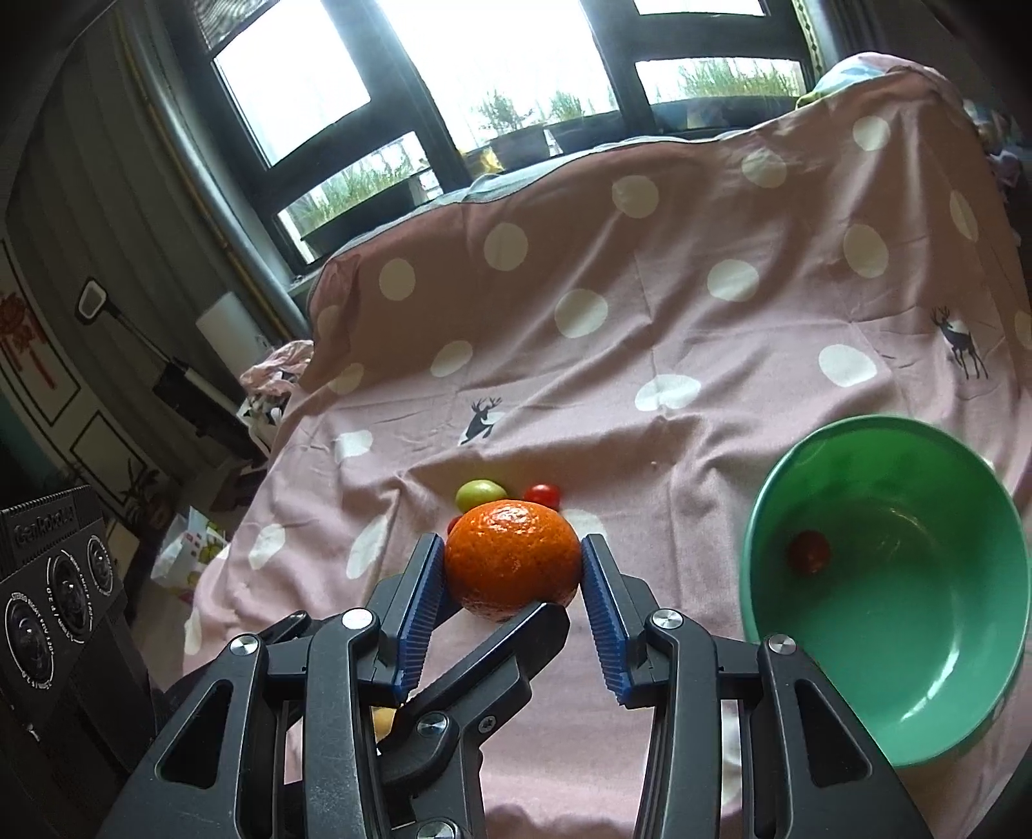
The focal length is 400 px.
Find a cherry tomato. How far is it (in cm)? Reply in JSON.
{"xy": [549, 490], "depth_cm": 31.3}
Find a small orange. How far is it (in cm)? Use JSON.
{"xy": [510, 554], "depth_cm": 10.1}
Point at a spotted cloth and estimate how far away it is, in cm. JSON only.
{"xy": [629, 330], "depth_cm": 41.7}
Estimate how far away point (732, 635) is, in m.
0.175
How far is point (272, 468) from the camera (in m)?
0.537
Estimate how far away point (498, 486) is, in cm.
33.3
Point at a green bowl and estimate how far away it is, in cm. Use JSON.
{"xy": [854, 485], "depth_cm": 20.1}
